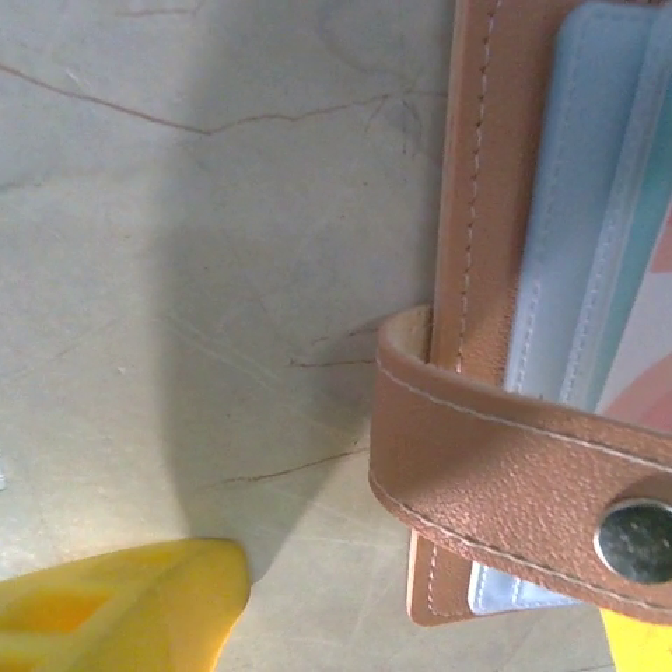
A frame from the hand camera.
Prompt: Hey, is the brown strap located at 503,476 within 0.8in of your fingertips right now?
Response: Nope.

